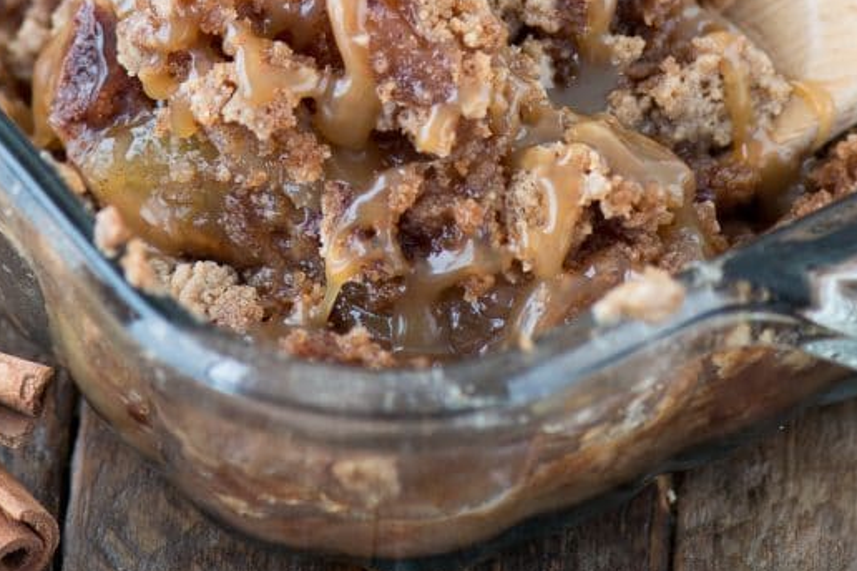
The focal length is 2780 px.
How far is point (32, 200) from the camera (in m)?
0.383
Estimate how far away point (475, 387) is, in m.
0.366
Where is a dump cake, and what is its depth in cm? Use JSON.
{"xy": [414, 83], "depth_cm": 39.3}
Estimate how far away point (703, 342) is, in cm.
38.1
